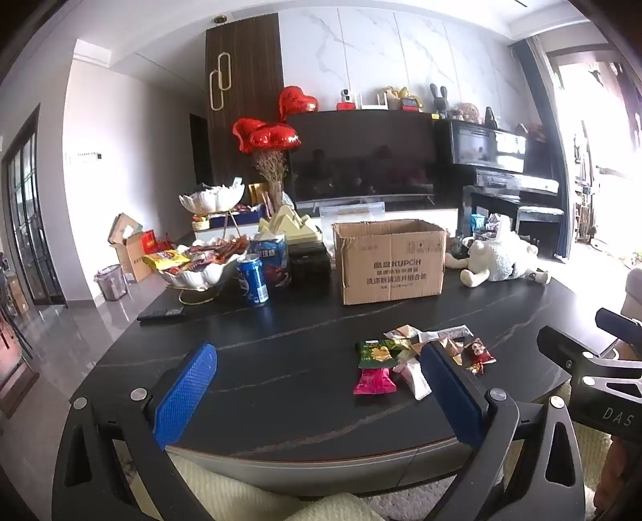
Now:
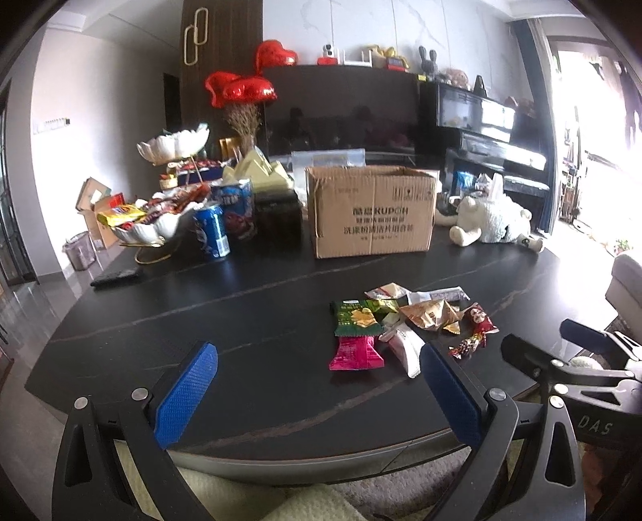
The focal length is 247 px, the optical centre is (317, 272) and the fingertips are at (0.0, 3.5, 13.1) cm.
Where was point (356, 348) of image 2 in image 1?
[374, 377]
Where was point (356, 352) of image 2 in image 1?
[374, 380]
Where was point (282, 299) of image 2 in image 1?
[314, 339]
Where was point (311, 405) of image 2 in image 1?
[337, 419]
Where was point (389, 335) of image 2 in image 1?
[401, 367]
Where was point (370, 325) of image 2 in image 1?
[386, 360]
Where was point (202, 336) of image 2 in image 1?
[246, 368]
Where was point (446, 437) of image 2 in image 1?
[453, 448]
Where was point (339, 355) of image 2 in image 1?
[361, 382]
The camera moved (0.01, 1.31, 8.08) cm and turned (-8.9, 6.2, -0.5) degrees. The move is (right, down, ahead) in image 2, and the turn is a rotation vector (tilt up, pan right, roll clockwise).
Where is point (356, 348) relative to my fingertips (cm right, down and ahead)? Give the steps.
Match in image 1: (374, 377)
Lens distortion: too large to triangulate
Depth: about 24.9 cm
Right of the camera: about 4.0 cm
Down from the camera: about 8.1 cm
From the fingertips = (right, down, depth) - fingertips = (4.0, 8.1, 24.9) - (0.0, 3.5, 13.1) = (4.0, 4.6, 11.8) cm
Would the fingertips close on that exact spot? no
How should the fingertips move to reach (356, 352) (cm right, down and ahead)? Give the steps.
Match in image 1: (374, 380)
Lens distortion: too large to triangulate
Depth: about 24.7 cm
Right of the camera: about 4.0 cm
Down from the camera: about 8.4 cm
From the fingertips = (right, down, depth) - fingertips = (4.0, 8.4, 24.7) - (0.0, 3.5, 13.1) = (4.0, 4.9, 11.6) cm
Would the fingertips close on that exact spot? no
